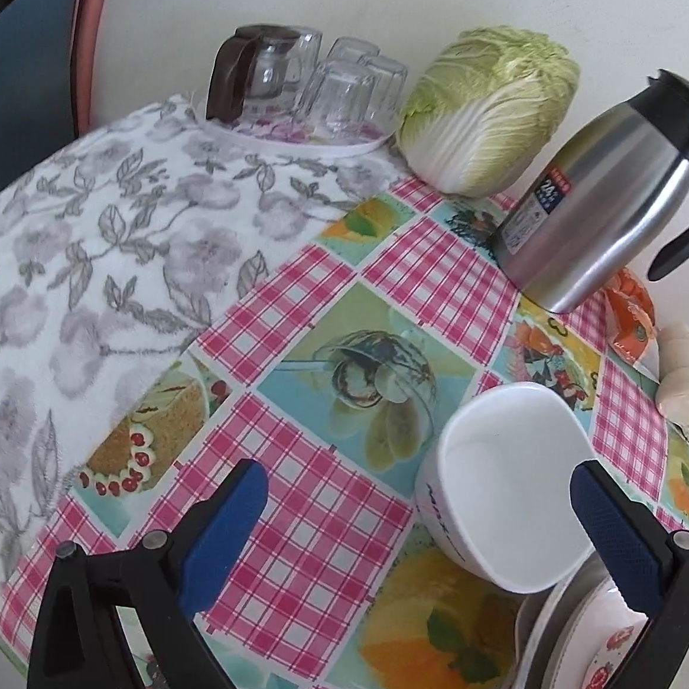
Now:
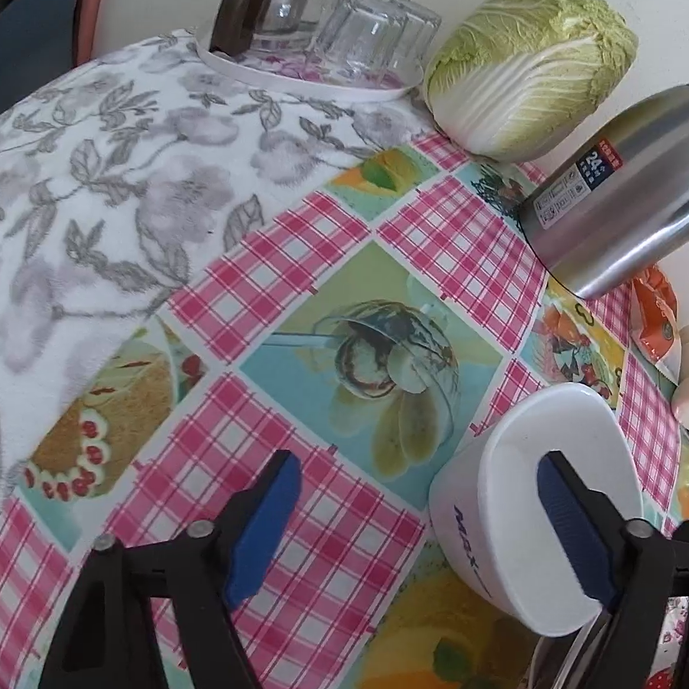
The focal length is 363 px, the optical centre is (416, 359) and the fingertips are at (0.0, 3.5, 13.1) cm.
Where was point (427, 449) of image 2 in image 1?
[411, 448]
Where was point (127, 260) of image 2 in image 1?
[160, 308]
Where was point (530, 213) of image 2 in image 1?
[500, 242]
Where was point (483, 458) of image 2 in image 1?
[439, 451]
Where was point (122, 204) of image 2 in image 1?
[149, 262]
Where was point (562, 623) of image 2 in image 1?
[533, 581]
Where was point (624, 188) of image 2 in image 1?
[578, 209]
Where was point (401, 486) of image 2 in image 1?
[390, 477]
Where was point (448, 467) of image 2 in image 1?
[425, 458]
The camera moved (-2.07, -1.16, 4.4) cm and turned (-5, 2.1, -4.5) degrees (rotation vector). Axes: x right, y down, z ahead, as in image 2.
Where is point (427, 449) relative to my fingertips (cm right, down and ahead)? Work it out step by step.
Same point in image 1: (411, 448)
Lens distortion: small
With the camera's turn undone = (411, 448) rotated by (5, -2.1, 4.5) degrees = (392, 414)
Shift in x = 392 - 427 = -35 px
Pixels from centre = 392 - 416 = -24 px
Depth = (focal length × move right - pixels from centre × move ahead) / shift = (363 × (-2.07) - (-24) × 4.4) / (-35) = (-751.41 - (-105.6)) / (-35) = -645.81 / (-35) = 18.5 cm
Right of the camera = (x - centre x) × depth / focal length = (427 - 416) × 18.5 / 363 = 0.6 cm
Down from the camera = (y - centre y) × depth / focal length = (449 - 359) × 18.5 / 363 = 4.6 cm
From the fingertips = (right, down, depth) - fingertips = (0.6, 4.6, 18.5) - (0.0, 3.5, 13.1) = (0.6, 1.1, 5.4) cm
Would closing now pinch that exact spot? no
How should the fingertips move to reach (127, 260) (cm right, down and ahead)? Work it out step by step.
Same point in image 1: (160, 308)
Lens distortion: too large to triangulate
Estimated depth ≈ 14.0 cm
Right of the camera ≈ -15.1 cm
Down from the camera ≈ -5.2 cm
From the fingertips = (right, down, depth) - fingertips = (-15.1, -5.2, 14.0) - (0.0, 3.5, 13.1) = (-15.1, -8.7, 0.9) cm
Would closing now pinch that exact spot? no
